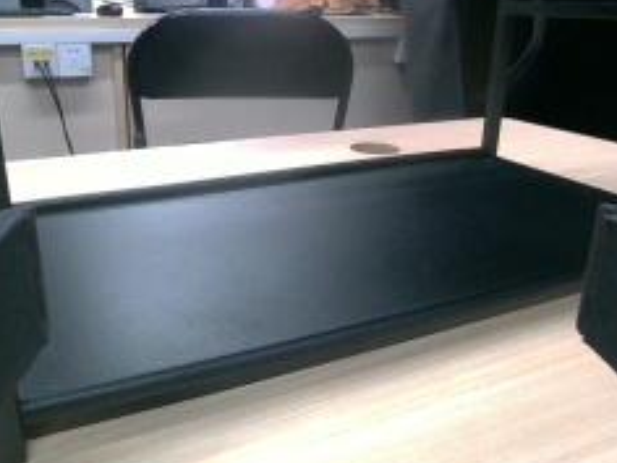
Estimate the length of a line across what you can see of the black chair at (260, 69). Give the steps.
Real size ≈ 44.9 cm
Opposite edges: (123, 82), (352, 61)
Size in the image = √((352 - 123)² + (82 - 61)²) = 230 px
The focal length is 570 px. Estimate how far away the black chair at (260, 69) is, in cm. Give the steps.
Distance from the camera = focal length · real size / size in the image = 570 · 44.9 / 230 = 111.3 cm
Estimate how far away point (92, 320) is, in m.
0.230
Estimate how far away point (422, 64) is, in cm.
162.3
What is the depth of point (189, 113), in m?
1.608
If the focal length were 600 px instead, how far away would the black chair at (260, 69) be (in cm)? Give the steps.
Distance from the camera = focal length · real size / size in the image = 600 · 44.9 / 230 = 117.1 cm
